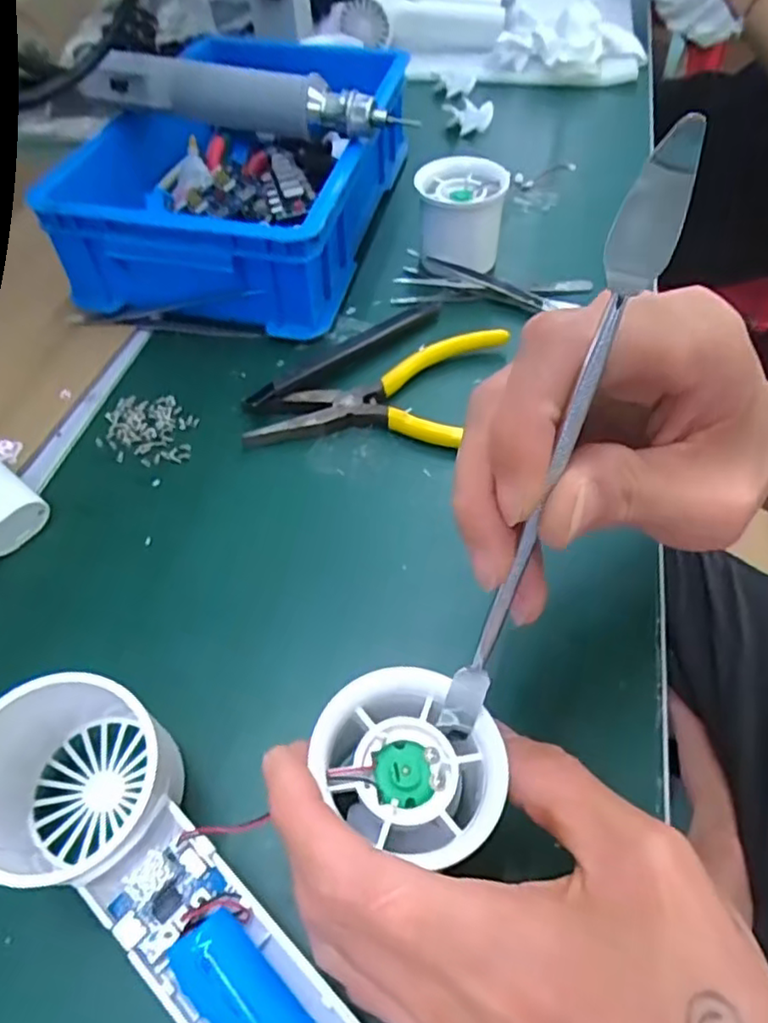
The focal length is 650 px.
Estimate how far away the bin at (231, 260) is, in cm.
43.7
